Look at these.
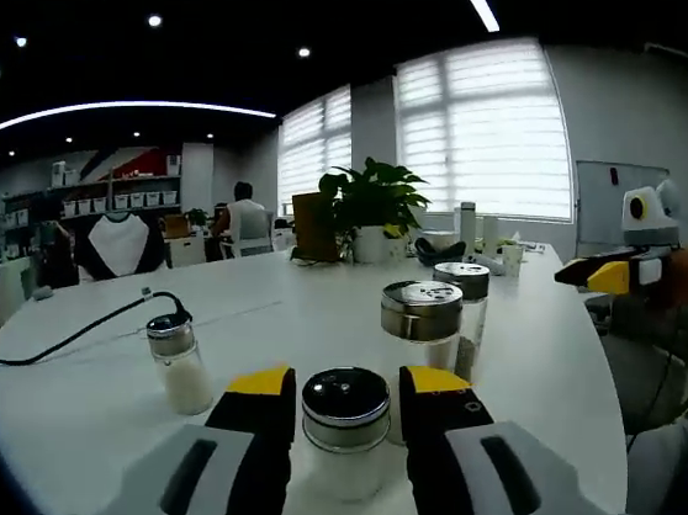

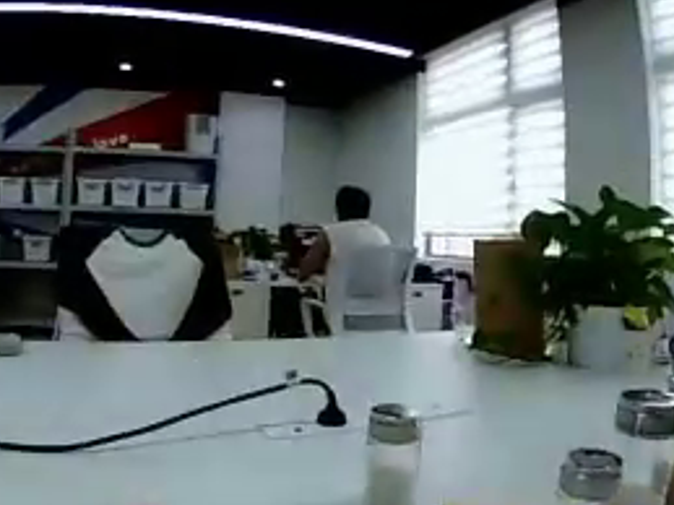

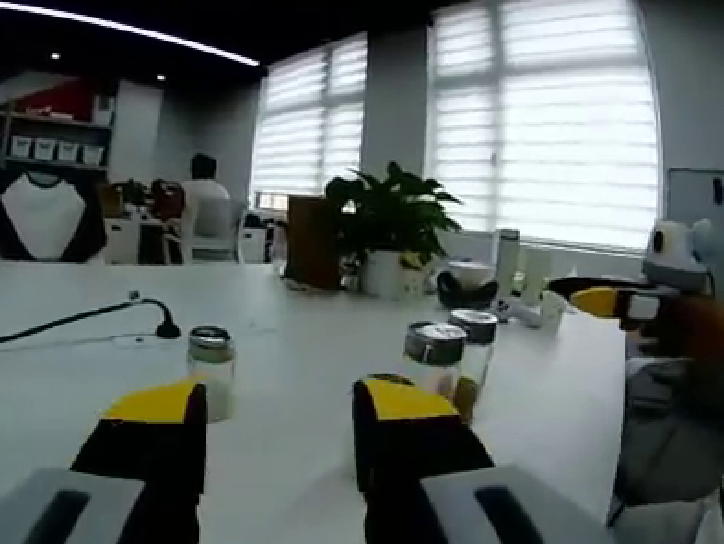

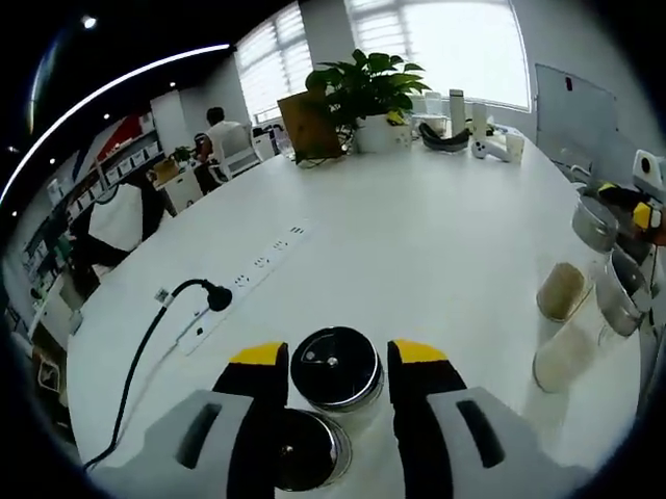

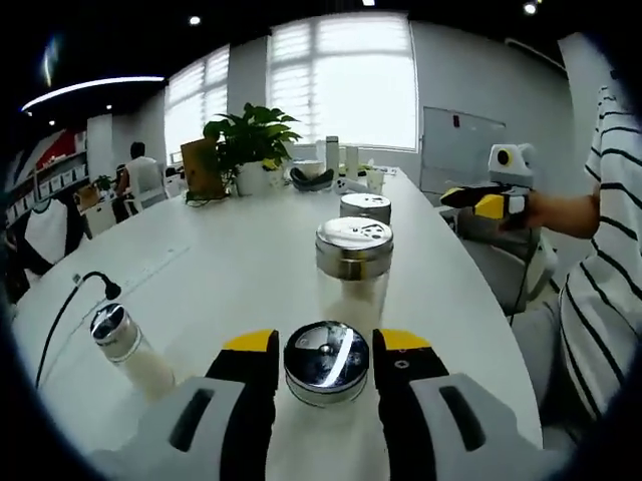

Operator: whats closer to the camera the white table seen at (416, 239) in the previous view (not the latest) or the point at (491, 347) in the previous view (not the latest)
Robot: point at (491, 347) in the previous view (not the latest)
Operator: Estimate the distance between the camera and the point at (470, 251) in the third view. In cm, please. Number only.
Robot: 259.4
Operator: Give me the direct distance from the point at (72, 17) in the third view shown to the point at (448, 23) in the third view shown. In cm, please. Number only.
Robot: 330.5
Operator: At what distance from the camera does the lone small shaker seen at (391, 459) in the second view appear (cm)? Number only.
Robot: 41.6
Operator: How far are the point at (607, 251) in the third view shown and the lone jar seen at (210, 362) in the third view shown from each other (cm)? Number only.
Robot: 230.2
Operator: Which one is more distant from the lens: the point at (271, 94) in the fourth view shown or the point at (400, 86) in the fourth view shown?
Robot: point at (271, 94) in the fourth view shown
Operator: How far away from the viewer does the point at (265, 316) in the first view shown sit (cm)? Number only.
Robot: 42.8
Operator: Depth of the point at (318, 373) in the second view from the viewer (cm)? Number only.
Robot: 92.4
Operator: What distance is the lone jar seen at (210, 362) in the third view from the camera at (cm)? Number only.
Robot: 32.6
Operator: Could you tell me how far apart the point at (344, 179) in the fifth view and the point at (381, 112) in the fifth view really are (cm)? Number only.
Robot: 166.3
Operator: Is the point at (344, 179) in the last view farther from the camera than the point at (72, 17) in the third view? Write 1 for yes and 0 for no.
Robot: 0
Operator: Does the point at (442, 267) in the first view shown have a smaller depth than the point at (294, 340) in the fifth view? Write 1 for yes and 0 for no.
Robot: 0
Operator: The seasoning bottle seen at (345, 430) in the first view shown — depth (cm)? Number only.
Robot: 9.2
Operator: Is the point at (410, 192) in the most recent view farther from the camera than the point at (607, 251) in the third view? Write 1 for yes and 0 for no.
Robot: 0
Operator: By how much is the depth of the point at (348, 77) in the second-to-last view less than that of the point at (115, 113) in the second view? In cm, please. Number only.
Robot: 440.7
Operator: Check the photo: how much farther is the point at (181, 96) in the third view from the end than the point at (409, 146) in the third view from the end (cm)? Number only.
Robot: 187.9
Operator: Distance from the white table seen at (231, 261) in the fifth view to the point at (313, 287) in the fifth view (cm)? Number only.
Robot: 15.8
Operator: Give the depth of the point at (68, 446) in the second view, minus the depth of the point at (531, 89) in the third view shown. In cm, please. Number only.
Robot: -171.0
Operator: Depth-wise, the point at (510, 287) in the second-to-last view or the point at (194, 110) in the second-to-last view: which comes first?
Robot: point at (510, 287) in the second-to-last view
